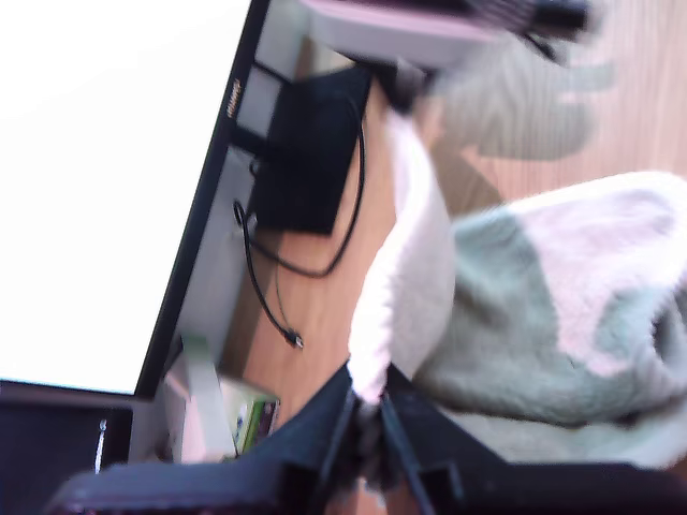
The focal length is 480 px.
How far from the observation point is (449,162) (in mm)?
376

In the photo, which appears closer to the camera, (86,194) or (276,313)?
(86,194)

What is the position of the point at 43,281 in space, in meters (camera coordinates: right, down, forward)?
(-0.229, 0.014, 0.364)

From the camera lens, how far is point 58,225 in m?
0.37

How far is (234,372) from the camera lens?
1.760 feet

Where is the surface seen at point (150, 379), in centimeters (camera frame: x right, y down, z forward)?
(-17.0, 9.9, 41.5)

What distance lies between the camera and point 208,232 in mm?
554

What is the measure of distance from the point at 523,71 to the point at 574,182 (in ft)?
0.34

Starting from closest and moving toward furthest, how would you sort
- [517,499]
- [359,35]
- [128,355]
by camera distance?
[517,499], [359,35], [128,355]

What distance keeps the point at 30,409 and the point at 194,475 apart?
0.39 meters

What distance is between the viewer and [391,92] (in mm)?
286

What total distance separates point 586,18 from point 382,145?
0.764ft

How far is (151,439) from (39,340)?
20.6 centimetres

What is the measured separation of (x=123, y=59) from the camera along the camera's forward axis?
1.245 ft

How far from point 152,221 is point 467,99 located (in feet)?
0.89

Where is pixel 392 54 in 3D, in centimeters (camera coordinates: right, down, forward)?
(1.5, -7.6, 17.7)

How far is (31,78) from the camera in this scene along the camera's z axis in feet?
1.14

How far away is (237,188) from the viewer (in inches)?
22.68

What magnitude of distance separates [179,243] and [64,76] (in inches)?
5.83

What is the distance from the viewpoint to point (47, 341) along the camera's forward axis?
0.37 meters

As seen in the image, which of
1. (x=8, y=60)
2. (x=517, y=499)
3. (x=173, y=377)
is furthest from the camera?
(x=173, y=377)

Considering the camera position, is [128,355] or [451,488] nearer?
[451,488]

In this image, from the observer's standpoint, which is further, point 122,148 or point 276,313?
point 276,313
